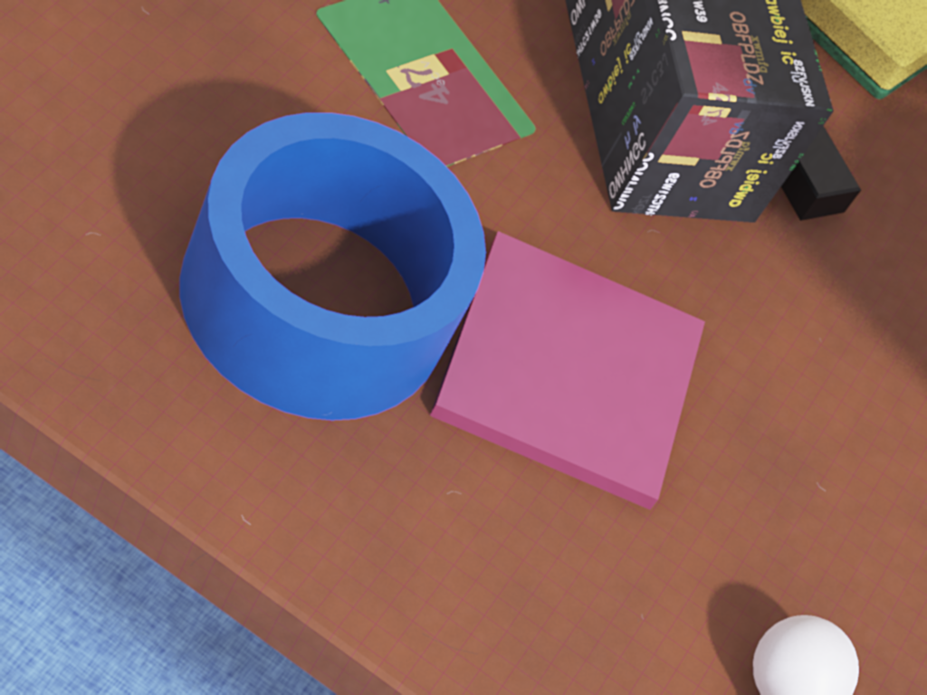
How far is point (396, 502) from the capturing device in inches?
28.90

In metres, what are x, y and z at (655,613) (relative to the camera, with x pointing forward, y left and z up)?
(0.742, -0.067, -0.093)

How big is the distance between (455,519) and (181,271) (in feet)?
0.43

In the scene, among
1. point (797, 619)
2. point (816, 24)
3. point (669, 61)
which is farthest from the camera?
point (816, 24)

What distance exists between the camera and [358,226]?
0.79m

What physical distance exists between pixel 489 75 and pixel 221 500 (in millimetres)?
236

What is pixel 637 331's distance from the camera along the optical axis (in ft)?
2.62

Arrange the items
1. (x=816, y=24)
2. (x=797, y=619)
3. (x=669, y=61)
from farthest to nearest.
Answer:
1. (x=816, y=24)
2. (x=669, y=61)
3. (x=797, y=619)

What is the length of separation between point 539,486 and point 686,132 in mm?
149

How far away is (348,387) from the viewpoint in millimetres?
728

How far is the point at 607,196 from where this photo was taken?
0.84 metres

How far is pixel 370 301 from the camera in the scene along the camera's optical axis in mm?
778

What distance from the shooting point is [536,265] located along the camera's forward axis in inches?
31.59

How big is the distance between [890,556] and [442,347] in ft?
0.62

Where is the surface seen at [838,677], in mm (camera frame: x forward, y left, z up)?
(712, -126, -110)

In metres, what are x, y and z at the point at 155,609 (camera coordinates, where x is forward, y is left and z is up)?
(1.448, 0.210, -0.178)

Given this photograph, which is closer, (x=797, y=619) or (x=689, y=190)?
(x=797, y=619)

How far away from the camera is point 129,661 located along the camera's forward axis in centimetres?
142.2

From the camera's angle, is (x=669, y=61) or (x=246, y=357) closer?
(x=246, y=357)

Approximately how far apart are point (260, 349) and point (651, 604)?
163 millimetres

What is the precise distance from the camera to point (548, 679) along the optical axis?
71.4cm

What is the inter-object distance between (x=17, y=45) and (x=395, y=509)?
228 mm
